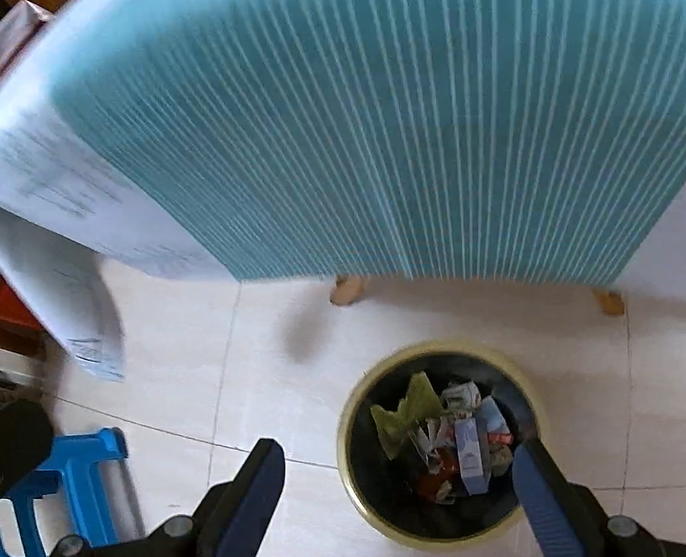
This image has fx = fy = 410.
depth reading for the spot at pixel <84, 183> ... 166 millimetres
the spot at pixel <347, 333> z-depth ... 728 millimetres
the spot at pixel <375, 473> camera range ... 476 millimetres
